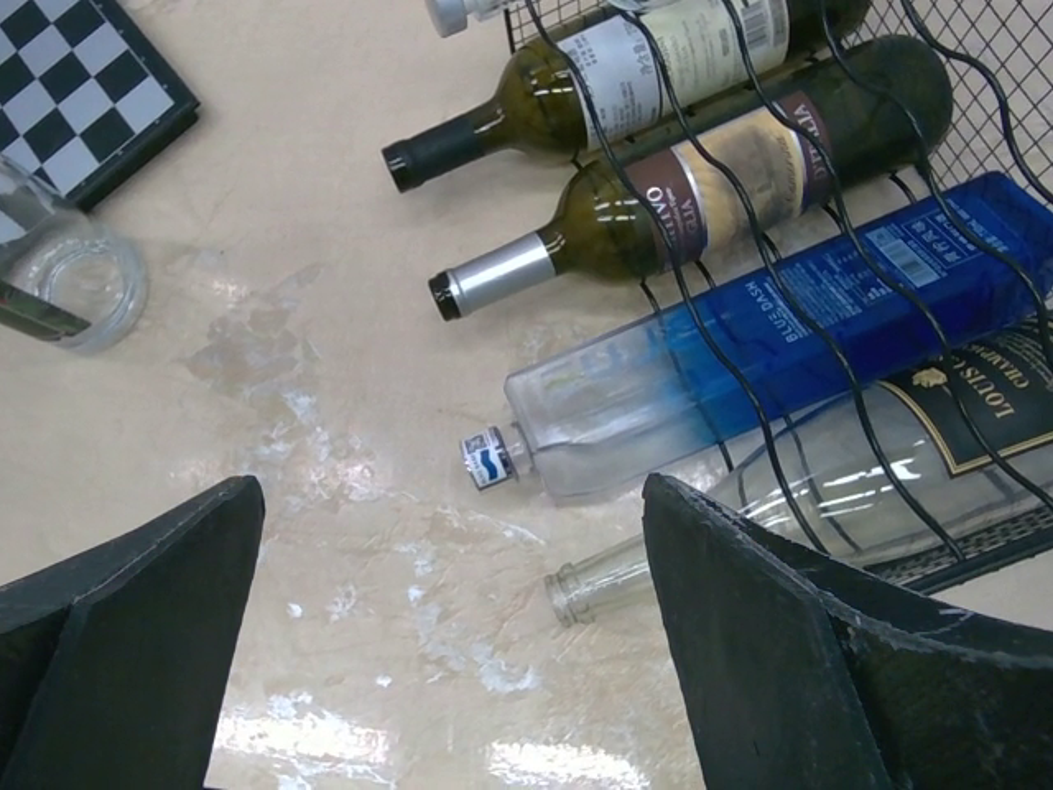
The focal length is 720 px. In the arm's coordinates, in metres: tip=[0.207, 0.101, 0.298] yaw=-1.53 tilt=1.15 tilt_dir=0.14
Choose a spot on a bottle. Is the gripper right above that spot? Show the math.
Bottle: pixel (535, 119)
Going straight down, the gripper lands at: (546, 598)
Error right in the picture ≈ 0.008 m
Error up in the picture ≈ 0.269 m
Picture right, in the arm's axes = (cos(yaw), sin(yaw)) = (cos(-1.53), sin(-1.53)) = (0.041, -0.999)
Picture up, in the arm's axes = (-sin(yaw), cos(yaw)) = (0.999, 0.041)
Move = error right × picture right + error up × picture up = 0.008 × (0.041, -0.999) + 0.269 × (0.999, 0.041) = (0.269, 0.003) m
Target = tip + move = (0.207, 0.101) + (0.269, 0.003) = (0.476, 0.104) m
Distance to move = √(0.269² + 0.003²) = 0.269 m
Lined up (within 0.02 m)? 0.269 ≥ 0.02, so no
